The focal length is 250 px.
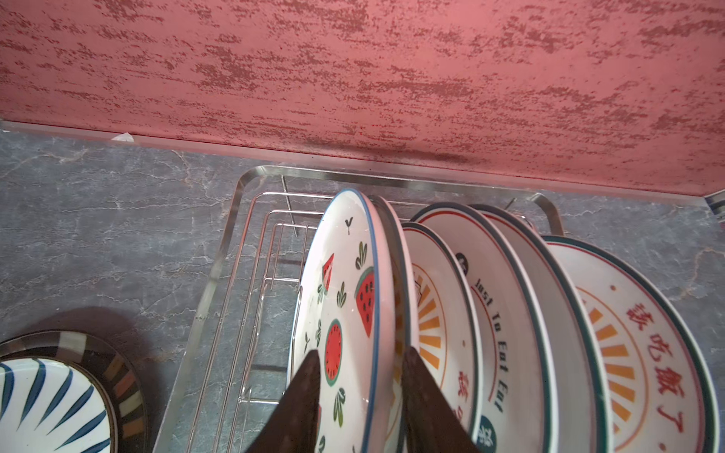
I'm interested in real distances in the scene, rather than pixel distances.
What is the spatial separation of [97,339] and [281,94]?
31.1cm

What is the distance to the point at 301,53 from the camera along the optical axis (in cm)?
26.5

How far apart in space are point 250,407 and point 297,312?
3.88 inches

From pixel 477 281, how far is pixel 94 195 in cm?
47.2

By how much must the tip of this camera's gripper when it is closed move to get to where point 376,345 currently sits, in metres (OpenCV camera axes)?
(0.008, -0.005, 0.004)

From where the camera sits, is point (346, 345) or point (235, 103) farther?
point (235, 103)

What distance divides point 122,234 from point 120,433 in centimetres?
20.6

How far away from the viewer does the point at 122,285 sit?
0.298 meters

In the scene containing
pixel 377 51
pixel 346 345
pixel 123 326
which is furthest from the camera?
pixel 123 326

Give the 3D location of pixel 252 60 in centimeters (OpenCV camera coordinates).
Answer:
(-11.5, -16.2, 27.6)

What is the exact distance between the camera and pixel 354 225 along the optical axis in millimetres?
190

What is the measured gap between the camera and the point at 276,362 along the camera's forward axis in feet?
0.909

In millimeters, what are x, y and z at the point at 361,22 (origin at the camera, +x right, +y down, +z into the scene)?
(3, -170, 233)

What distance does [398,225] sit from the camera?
5.16 inches

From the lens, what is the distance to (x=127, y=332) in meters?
0.279

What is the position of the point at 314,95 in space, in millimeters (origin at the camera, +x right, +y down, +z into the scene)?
(-53, -142, 310)

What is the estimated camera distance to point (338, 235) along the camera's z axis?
0.222m

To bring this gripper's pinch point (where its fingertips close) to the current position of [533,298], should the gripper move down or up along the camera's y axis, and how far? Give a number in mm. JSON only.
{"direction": "up", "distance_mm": 18}

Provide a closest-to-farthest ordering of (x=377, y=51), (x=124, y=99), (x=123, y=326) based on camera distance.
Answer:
1. (x=377, y=51)
2. (x=123, y=326)
3. (x=124, y=99)

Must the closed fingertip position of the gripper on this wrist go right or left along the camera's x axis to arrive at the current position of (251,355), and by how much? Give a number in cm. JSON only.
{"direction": "left", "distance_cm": 11.5}

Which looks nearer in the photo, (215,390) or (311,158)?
(215,390)

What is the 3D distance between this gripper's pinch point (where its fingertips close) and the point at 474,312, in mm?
73

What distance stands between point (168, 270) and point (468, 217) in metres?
0.339

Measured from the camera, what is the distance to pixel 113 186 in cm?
34.9

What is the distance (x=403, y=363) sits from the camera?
0.096 m

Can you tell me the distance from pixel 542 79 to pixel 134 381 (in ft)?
1.626

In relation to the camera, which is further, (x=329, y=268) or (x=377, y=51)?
(x=377, y=51)
